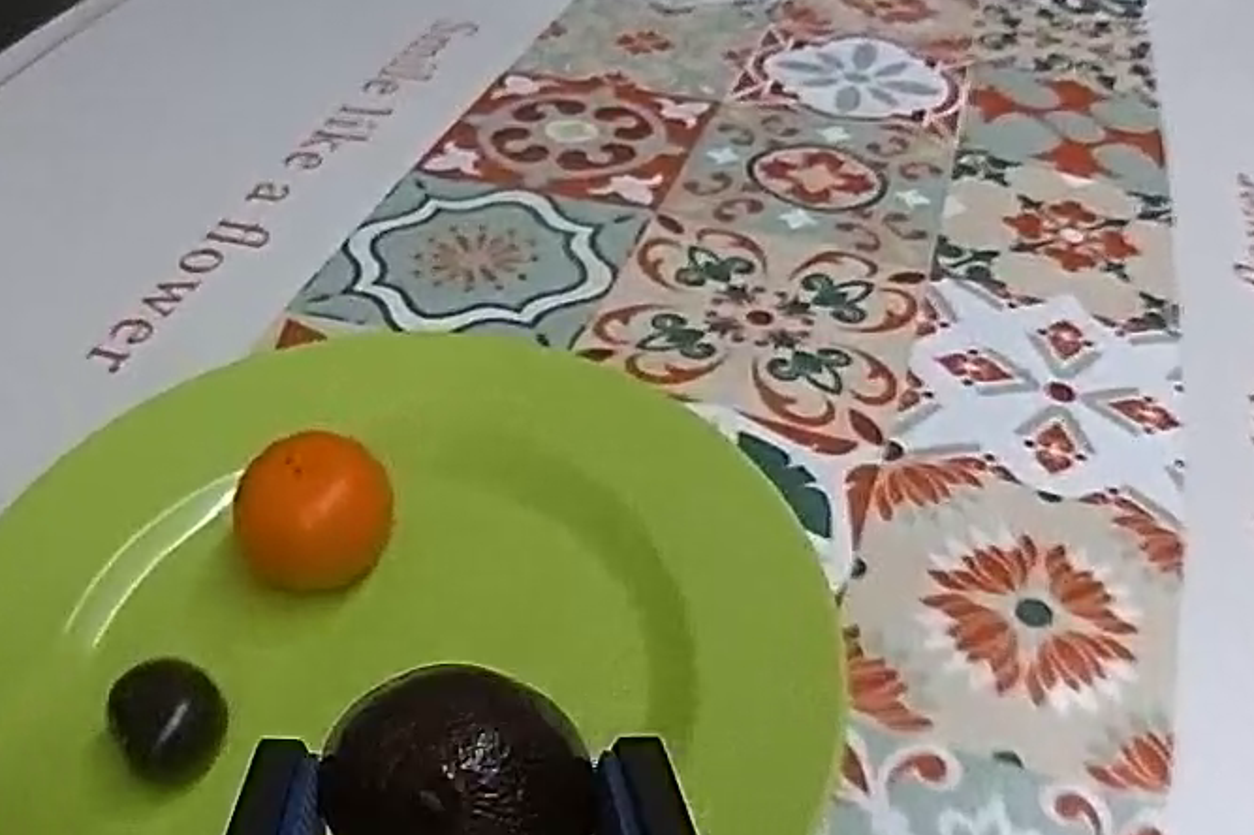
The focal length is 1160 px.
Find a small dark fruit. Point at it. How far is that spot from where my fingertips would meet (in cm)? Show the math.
Where the fingertips would meet: pixel (467, 777), depth ~ 12.9 cm
Small dark fruit: pixel (164, 719), depth ~ 24.1 cm
Forward = object depth - fingertip depth = 24.1 - 12.9 = 11.2 cm
Right of the fingertips ~ -6.4 cm
Down from the fingertips ~ 2.0 cm
Distance = sqrt(forward**2 + right**2 + down**2) = sqrt(11.2**2 + (-6.4)**2 + 2.0**2) = 13.1 cm
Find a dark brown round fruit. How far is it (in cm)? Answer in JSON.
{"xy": [465, 779], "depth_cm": 11.2}
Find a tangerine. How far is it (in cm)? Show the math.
Location: (313, 510)
Edge pixels: (313, 429), (313, 595)
Size in the image = 595 - 429 = 166 px
Real size ~ 3.9 cm
Distance from the camera = focal length * real size / size in the image = 1160 * 3.9 / 166 = 27.3 cm
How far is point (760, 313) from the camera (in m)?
0.36
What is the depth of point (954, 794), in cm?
23.4
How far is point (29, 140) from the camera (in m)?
0.50
